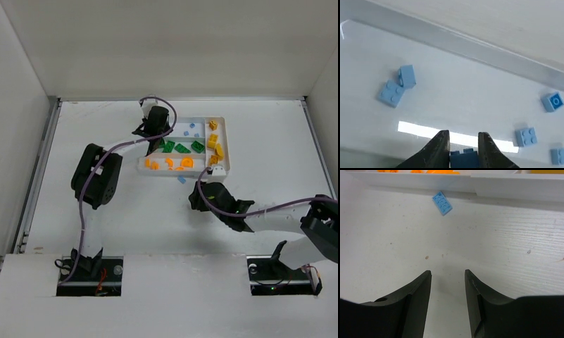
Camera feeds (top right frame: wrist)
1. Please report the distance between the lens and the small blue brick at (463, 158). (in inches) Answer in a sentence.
The depth of the small blue brick at (463, 158) is 5.3 inches.
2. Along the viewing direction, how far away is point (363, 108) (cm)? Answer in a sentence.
The z-distance from the camera to point (363, 108) is 20.8 centimeters.
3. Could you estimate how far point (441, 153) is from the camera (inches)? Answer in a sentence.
In this image, the depth of point (441, 153) is roughly 4.3 inches.
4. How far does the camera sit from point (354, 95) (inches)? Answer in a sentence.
Looking through the camera, point (354, 95) is about 8.2 inches away.
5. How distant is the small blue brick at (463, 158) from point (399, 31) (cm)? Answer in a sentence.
The small blue brick at (463, 158) lies at a distance from point (399, 31) of about 13.3 centimeters.
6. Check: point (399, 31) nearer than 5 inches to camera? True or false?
false
